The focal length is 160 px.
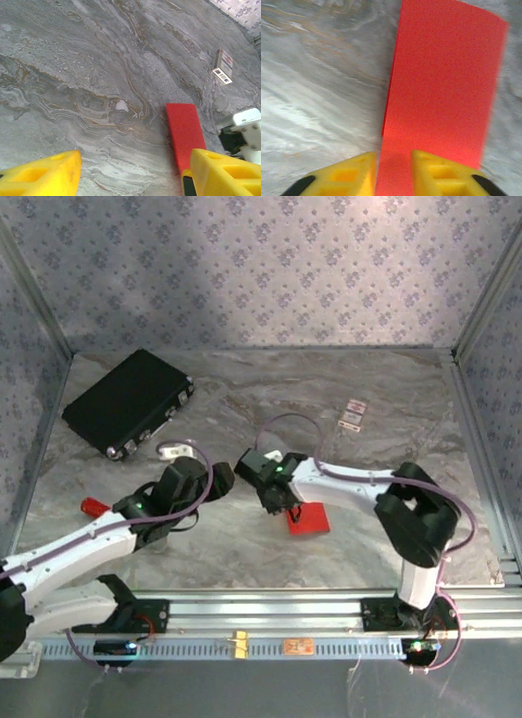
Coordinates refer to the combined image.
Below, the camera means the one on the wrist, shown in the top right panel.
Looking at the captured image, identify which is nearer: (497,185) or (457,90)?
(457,90)

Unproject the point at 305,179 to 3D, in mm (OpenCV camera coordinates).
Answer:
(-34, 32, 62)

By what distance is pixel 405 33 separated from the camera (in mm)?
116

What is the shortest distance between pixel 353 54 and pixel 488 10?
0.382 ft

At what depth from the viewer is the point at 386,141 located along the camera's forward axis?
0.385ft

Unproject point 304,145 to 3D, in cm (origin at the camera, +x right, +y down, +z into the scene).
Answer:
(-6.5, 3.5, 11.7)

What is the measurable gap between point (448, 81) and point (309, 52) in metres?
0.105

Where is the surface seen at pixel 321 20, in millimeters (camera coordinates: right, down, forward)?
(-48, -54, 108)

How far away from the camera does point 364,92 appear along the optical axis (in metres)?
0.120

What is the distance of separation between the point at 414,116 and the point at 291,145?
0.094 m

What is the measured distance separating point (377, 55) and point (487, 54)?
0.295 feet

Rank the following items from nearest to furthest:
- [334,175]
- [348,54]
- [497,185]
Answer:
[334,175]
[348,54]
[497,185]

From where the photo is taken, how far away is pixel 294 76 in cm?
11.0

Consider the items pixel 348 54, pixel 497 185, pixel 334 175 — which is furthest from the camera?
pixel 497 185

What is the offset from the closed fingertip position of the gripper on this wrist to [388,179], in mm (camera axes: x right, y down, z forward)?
(-4, 26, 26)

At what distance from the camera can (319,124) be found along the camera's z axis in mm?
117

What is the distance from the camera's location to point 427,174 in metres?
0.065

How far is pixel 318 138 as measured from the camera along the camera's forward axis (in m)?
0.118

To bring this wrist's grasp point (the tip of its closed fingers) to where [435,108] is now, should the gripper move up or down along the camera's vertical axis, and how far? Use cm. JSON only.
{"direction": "up", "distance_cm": 2.7}

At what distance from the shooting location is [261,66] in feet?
0.345

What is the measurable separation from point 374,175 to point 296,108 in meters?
0.072

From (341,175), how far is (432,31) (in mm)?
111

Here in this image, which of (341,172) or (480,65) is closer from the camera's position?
(341,172)

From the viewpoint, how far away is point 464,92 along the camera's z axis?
13.0 centimetres

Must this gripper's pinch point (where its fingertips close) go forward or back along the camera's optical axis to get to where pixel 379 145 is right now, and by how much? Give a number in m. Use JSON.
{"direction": "forward", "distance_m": 0.034}

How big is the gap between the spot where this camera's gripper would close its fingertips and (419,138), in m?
0.036

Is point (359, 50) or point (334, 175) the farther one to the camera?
point (359, 50)
